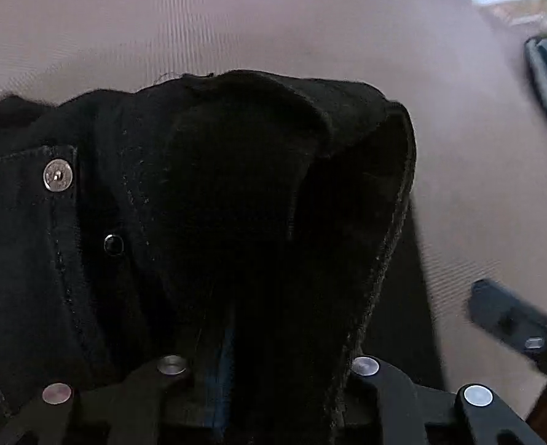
Straight-line distance, the small dark rivet at (112, 244) to pixel (83, 165)? Answer in centimetres.
=> 3 cm
Along the viewing direction, how far away is the metal button at (59, 176)? Answer in centimetres.
=> 12 cm
What is the direct line distance between pixel (422, 87) and the metal button at (59, 176)? Answer in centimetres.
=> 34 cm
What depth would a depth sensor at the camera report for the small dark rivet at (112, 244)? Answer in centimetres.
=> 12 cm
Check the photo: how much farther is pixel (422, 87) than pixel (83, 165)? Answer in centimetres.
=> 22 cm
How far away does pixel (186, 128) sit from the point where this was shot? Answer in centimetres.
=> 11 cm
